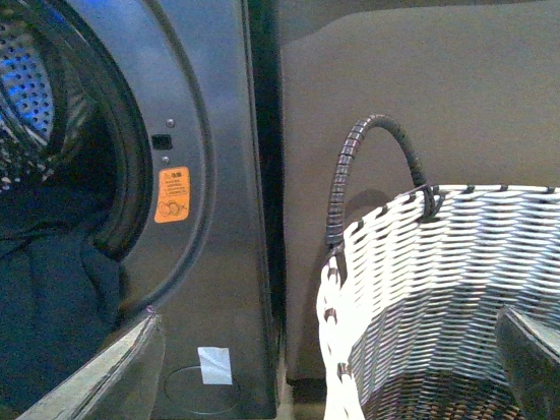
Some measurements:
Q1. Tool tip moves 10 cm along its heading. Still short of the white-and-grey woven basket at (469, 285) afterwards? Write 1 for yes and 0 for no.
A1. 1

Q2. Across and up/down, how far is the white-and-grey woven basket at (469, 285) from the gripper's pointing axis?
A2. Right: 18.6 cm / down: 19.9 cm

